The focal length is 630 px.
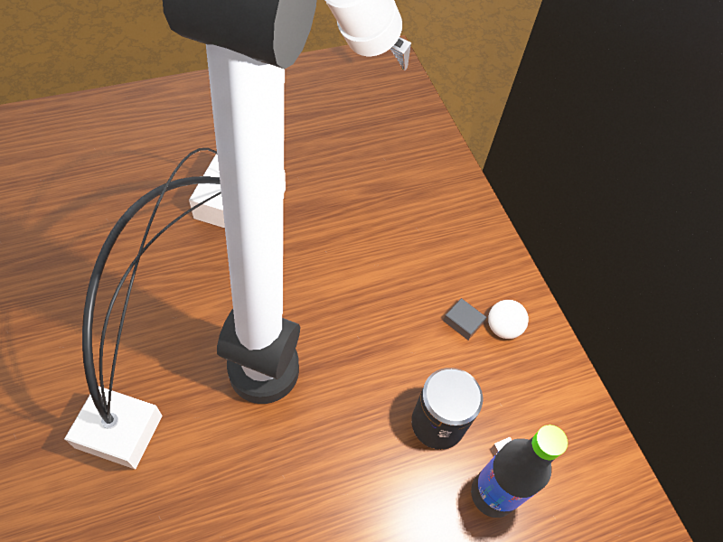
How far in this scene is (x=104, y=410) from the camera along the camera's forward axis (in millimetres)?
763

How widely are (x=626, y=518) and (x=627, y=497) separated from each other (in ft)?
0.09

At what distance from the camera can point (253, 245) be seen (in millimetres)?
601

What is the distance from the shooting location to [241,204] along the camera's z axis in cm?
55.7

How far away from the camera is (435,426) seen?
77.3 centimetres

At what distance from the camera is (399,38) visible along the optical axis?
87.2 centimetres

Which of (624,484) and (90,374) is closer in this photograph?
(90,374)

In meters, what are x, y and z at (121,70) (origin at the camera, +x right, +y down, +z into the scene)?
(-0.933, -0.778, 2.454)

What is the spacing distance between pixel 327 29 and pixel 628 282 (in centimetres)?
185.4

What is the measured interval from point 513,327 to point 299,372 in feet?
1.01

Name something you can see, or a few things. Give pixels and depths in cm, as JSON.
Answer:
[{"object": "ball", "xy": [508, 319], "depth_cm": 89.3}, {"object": "can", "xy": [446, 407], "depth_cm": 75.7}, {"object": "bottle", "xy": [517, 471], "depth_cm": 67.1}, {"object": "block", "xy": [464, 319], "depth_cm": 92.3}]

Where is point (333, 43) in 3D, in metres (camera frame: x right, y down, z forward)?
(-0.115, -0.945, 2.624)

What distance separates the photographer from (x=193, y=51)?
2542mm

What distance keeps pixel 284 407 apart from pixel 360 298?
202 mm

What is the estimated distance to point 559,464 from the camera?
842 millimetres

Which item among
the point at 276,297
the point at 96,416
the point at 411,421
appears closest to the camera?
the point at 276,297

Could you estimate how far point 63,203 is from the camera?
3.307 ft

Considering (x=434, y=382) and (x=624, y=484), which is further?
(x=624, y=484)
